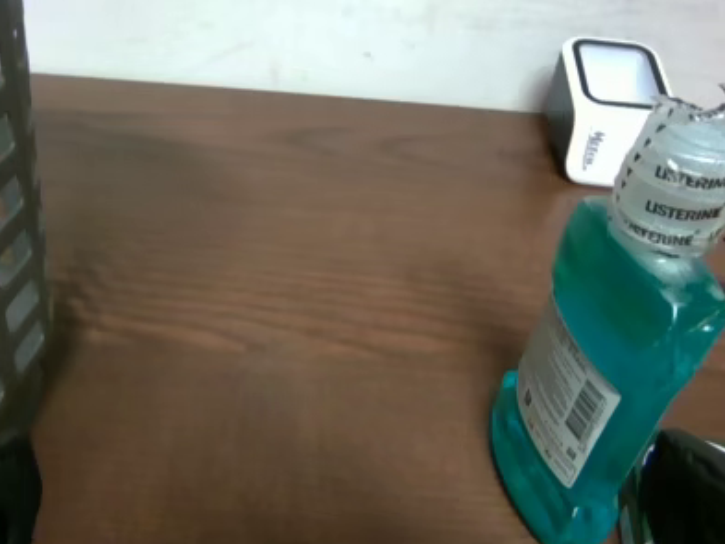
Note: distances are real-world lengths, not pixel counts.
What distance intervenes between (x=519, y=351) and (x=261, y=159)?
25.6 centimetres

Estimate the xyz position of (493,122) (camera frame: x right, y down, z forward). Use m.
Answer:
(0.126, -0.145, 0.578)

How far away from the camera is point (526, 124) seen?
1.907ft

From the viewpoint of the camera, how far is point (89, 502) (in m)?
0.247

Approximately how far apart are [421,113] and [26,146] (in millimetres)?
421

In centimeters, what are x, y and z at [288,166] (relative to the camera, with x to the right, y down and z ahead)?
(-5.9, -8.4, 47.4)

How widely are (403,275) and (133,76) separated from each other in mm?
372

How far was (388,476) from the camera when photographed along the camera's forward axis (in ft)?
0.891

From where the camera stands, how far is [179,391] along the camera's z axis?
0.968ft

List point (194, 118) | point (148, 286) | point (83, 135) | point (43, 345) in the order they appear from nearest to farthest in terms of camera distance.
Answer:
point (43, 345)
point (148, 286)
point (83, 135)
point (194, 118)

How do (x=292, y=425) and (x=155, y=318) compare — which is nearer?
(x=292, y=425)

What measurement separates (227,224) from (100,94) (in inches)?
9.57

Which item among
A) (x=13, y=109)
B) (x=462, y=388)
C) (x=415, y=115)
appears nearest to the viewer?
(x=13, y=109)

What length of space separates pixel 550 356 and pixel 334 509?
11.1 centimetres

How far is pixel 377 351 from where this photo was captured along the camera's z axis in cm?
33.0

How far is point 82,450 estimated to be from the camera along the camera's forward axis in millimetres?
265

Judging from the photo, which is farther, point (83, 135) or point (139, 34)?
point (139, 34)

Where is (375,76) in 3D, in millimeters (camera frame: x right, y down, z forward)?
(12, -193, 584)

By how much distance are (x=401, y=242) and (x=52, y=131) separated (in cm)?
30.6

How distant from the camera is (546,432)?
23.9 cm

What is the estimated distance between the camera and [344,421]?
0.292m

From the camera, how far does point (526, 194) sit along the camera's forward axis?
1.562 ft
